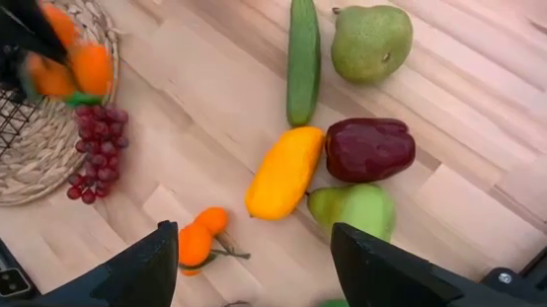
**Question:** If this photo were flipped left to right, which half would the green pear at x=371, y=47 appear in, right or left?
**Answer:** Left

**Question:** If the photo were rotated 90 degrees clockwise, which would be further right: the green pear or the dark red apple?
**Answer:** The green pear

**Question:** To set a cup down right next to the green pear, which side of the image should it go on, left or right?
**Answer:** Right

**Question:** If some code reports x(the yellow squash) < x(the dark red apple) for this photo, which way across the image, right or left, does its x-axis run?
**Answer:** Right

**Question:** Suppose the dark red apple stays put and the dark red fruit at x=75, y=192 is blown away from it. Would the dark red fruit at x=75, y=192 drift to the right in the photo?
**Answer:** No

**Question:** If you packed items into a bag while scanning the picture left to right, would the dark red fruit at x=75, y=192 go in after the cucumber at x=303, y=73?
**Answer:** No

